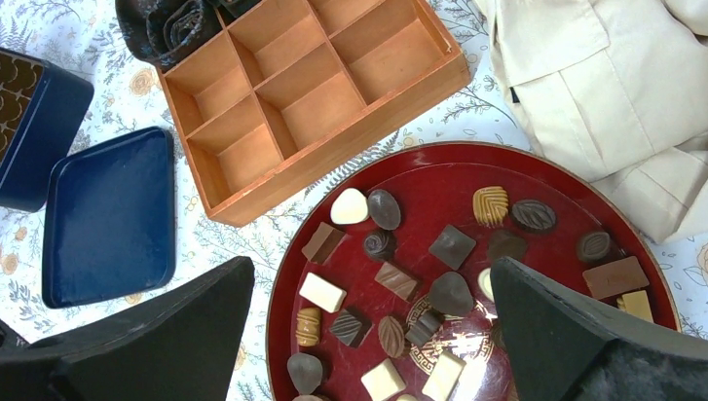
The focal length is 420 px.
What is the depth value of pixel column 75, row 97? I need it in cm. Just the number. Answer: 54.2
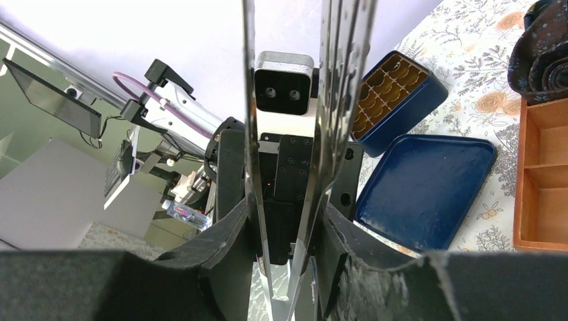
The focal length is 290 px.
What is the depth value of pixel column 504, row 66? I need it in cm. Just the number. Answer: 45.7
